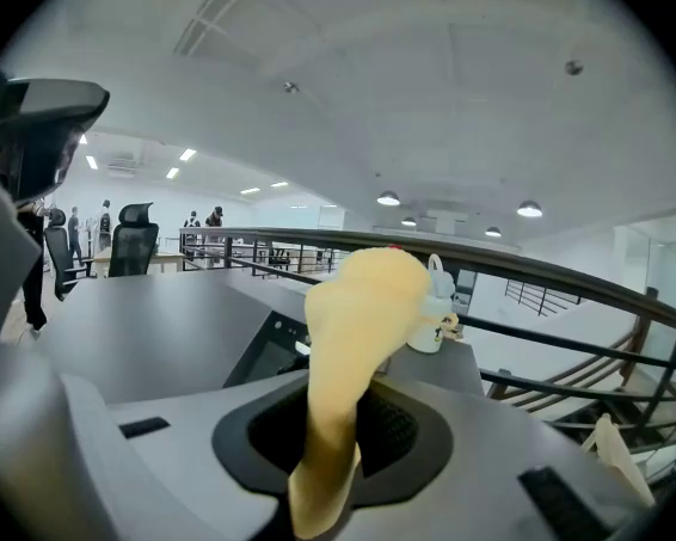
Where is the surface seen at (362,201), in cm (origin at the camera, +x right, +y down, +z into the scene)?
(79.7, -226.7, 569.8)

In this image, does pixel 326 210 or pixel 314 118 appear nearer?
pixel 314 118

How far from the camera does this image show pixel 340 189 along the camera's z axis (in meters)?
4.706

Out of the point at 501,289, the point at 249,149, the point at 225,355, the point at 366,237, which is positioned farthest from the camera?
the point at 501,289

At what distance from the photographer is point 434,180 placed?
14.076ft

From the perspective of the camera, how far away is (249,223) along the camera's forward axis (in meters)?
6.906

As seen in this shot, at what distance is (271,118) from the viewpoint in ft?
8.226

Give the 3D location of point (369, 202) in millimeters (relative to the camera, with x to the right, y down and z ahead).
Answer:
(1084, -2345, 5985)

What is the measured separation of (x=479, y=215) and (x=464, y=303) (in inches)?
136.90

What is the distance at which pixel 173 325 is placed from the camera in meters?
0.326

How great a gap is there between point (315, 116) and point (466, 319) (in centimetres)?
407.3

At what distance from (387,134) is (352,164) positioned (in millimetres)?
1399

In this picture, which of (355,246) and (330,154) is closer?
(355,246)

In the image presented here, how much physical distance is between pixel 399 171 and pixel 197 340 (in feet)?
17.171

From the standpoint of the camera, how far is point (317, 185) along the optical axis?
13.458 ft

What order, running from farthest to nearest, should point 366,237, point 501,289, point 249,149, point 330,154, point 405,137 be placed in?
point 501,289 > point 330,154 > point 405,137 > point 249,149 > point 366,237

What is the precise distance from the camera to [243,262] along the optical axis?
115.1 centimetres

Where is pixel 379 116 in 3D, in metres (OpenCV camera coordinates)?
(0.753, -2.838, 2.735)

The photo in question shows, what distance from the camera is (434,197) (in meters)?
5.105

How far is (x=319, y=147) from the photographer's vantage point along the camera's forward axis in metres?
3.481

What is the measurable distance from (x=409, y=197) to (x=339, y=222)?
246.0 cm

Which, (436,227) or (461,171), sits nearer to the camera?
(461,171)

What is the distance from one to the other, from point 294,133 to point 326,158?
39.86 inches
